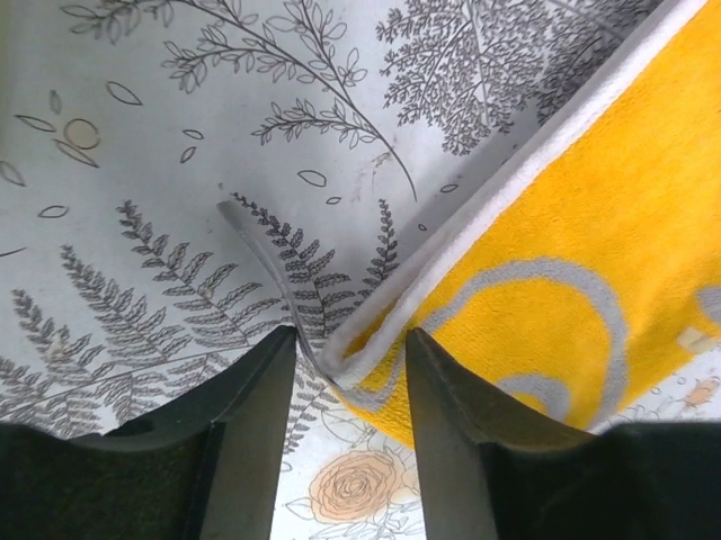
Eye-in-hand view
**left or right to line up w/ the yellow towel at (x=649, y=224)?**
right

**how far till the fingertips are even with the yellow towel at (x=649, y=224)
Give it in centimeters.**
3.9

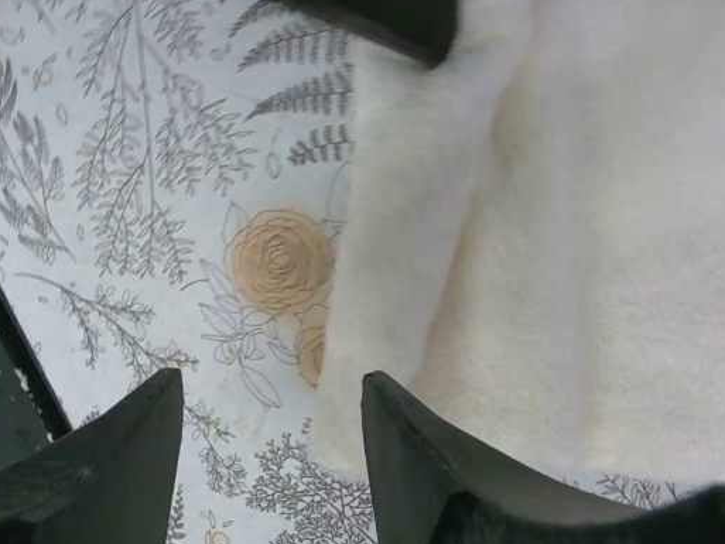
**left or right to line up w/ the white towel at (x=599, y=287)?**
right

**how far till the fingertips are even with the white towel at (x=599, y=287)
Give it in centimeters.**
5.5

